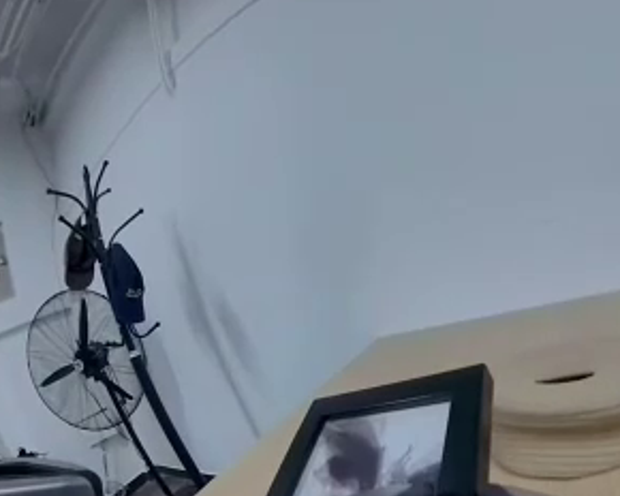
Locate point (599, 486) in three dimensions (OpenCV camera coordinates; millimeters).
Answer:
(232, 203, 148)

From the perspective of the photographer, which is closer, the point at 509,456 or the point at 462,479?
the point at 462,479

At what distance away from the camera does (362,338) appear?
3.592 feet

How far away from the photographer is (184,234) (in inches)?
63.00

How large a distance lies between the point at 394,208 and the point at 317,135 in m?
0.367

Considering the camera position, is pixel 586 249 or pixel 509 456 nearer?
pixel 509 456

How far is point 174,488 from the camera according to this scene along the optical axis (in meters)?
2.060

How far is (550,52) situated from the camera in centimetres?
67.5

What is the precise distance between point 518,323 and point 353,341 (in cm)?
60.3

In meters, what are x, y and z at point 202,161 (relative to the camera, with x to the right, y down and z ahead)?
(-0.458, -0.362, 1.478)

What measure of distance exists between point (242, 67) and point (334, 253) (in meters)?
0.819

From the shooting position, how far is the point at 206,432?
5.961ft

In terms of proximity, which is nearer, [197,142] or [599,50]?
[599,50]

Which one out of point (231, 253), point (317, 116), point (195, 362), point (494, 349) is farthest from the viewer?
point (195, 362)

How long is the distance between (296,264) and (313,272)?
3.09 inches

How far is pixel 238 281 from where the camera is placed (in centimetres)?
142.0

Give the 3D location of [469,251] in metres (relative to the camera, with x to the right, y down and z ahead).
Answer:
(0.439, -0.005, 0.848)

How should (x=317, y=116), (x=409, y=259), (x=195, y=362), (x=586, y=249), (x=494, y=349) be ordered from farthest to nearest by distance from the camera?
(x=195, y=362) > (x=317, y=116) > (x=409, y=259) > (x=586, y=249) > (x=494, y=349)

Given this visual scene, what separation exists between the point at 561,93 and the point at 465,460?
3.135 ft

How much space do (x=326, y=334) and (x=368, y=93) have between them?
32.28 inches

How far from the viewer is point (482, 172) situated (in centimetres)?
81.2

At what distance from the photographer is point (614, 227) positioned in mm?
591

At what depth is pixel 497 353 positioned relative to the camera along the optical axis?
53.2 cm
